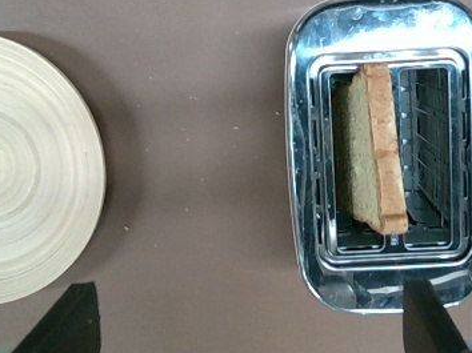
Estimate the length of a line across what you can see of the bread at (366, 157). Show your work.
Physical size ≈ 11.0 cm
Opposite edges: (357, 73), (374, 229)
Size in the image = √((374 − 357)² + (229 − 73)²) = 157 px
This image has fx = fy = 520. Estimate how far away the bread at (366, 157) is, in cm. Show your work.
Depth = focal length × physical size / size in the image = 520 × 11.0 / 157 = 36.4 cm
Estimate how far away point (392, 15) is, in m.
0.376
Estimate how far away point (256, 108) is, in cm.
57.0
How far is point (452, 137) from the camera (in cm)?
39.3
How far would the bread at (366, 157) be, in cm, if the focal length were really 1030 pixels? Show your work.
Depth = focal length × physical size / size in the image = 1030 × 11.0 / 157 = 72.2 cm
